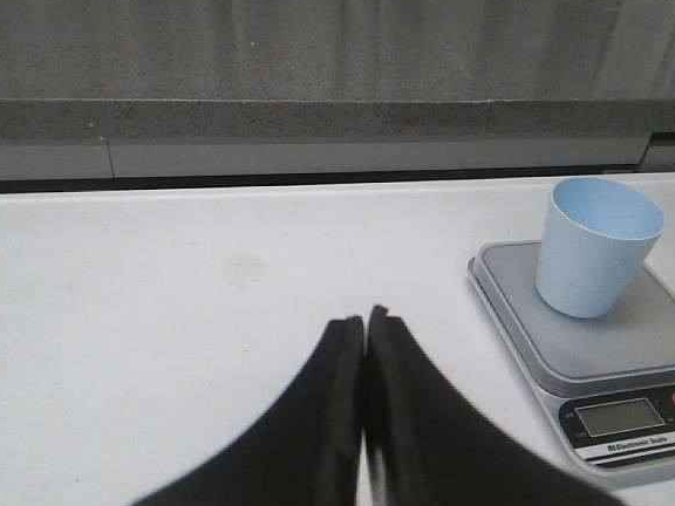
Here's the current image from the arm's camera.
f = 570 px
I'd like the distance from the camera to the light blue cup.
~36cm

What is the length of the light blue cup at its widest or tallest, whichever is longer?
~10cm

